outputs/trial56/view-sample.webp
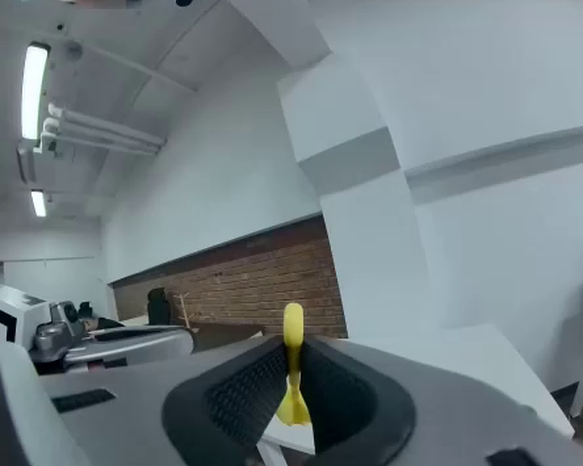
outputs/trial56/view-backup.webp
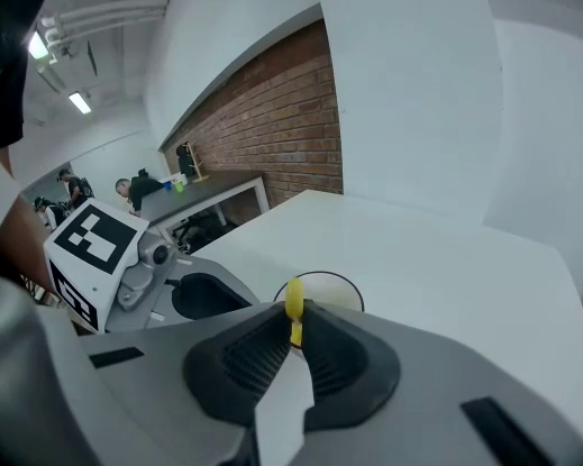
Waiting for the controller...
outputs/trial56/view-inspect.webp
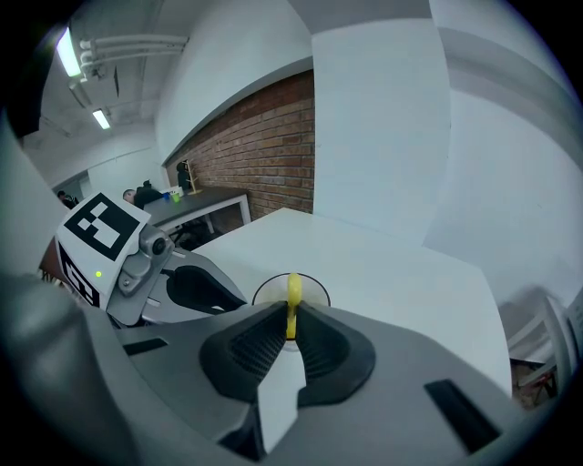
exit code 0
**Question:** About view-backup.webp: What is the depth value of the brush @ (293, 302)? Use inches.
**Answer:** 3.7

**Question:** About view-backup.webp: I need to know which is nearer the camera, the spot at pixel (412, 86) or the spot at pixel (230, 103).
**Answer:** spot at pixel (412, 86)

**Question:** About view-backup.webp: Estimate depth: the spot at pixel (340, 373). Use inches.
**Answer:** 2.7

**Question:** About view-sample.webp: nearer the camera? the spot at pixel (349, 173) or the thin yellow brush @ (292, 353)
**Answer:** thin yellow brush @ (292, 353)

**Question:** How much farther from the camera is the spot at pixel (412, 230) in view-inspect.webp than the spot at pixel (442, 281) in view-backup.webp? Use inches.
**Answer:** 4.9

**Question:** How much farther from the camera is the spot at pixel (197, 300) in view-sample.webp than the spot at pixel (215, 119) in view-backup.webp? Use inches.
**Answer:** 24.4

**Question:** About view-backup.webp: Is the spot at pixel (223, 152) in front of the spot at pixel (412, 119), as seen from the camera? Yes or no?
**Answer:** No

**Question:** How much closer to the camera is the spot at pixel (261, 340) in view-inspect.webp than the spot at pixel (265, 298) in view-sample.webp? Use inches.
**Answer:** 50.9

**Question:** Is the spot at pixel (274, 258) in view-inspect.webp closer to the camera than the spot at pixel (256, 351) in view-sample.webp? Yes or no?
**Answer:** No

